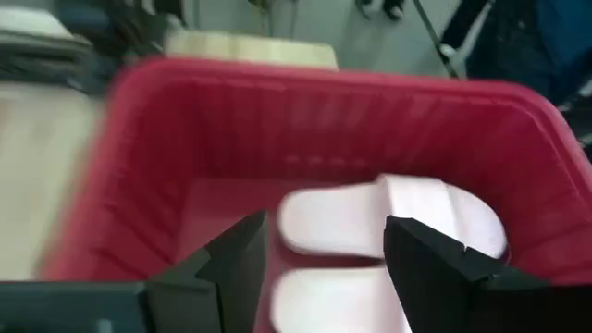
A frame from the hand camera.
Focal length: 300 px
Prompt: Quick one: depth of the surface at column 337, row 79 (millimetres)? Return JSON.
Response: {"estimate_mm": 297}

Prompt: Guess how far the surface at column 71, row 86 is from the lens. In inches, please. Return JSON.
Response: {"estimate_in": 18.9}

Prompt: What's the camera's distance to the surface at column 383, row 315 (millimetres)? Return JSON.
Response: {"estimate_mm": 296}

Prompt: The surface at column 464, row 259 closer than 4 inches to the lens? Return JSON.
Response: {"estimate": true}

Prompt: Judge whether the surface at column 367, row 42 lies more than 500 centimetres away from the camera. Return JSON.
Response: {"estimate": false}

